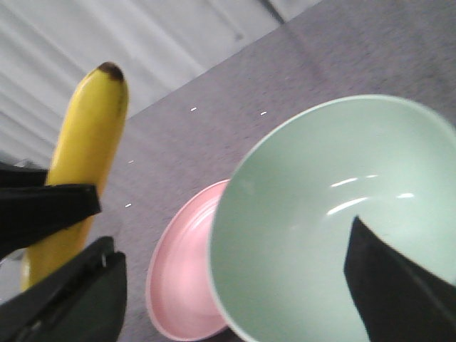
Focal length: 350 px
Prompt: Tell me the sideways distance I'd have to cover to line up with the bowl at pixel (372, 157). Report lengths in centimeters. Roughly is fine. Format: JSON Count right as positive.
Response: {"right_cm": 12}

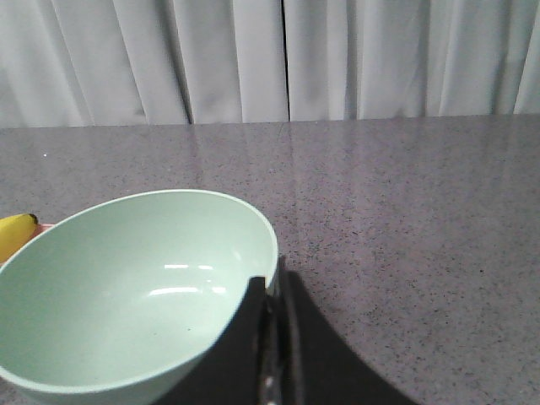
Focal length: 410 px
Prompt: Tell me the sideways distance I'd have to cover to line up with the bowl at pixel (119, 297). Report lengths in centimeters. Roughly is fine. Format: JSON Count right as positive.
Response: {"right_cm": -13}

